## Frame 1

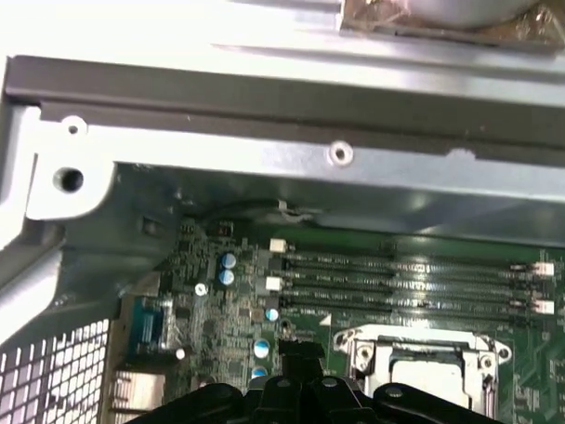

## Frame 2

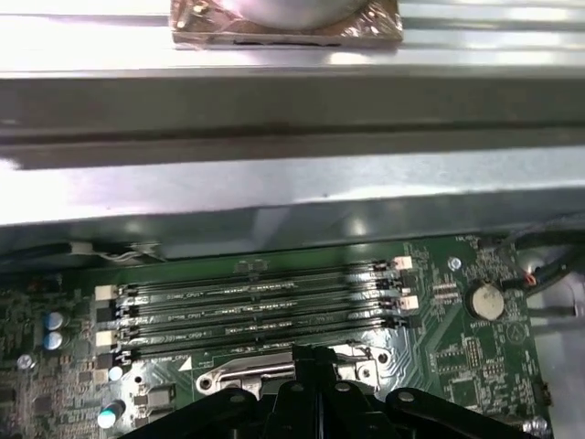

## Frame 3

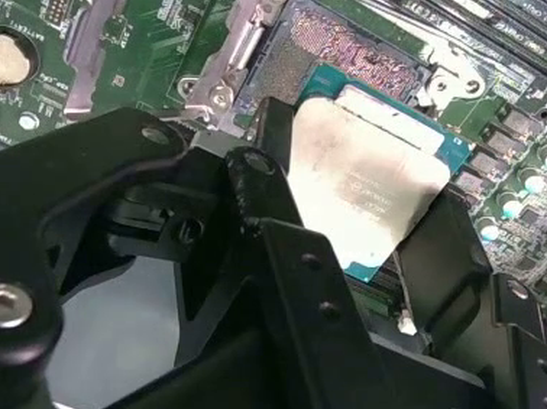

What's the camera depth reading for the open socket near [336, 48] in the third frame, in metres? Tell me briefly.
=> Maybe 0.210 m.
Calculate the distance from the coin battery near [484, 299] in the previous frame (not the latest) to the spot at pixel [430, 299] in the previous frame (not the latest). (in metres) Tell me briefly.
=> Straight line: 0.031 m.
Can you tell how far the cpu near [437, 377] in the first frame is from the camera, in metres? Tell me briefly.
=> Close to 0.201 m.
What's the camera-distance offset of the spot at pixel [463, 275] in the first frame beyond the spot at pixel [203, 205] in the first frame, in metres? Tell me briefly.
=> Close to 0.037 m.
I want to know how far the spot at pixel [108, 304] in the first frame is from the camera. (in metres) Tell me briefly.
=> 0.166 m or so.
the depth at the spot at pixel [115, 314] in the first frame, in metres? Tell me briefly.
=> 0.176 m, roughly.
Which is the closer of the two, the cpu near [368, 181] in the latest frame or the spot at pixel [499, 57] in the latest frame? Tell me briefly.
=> The cpu near [368, 181] in the latest frame is the nearer one.
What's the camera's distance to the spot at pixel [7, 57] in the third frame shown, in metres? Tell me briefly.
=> About 0.222 m from the camera.
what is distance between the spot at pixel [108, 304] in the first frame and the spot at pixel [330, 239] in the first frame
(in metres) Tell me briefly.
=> They're about 0.122 m apart.
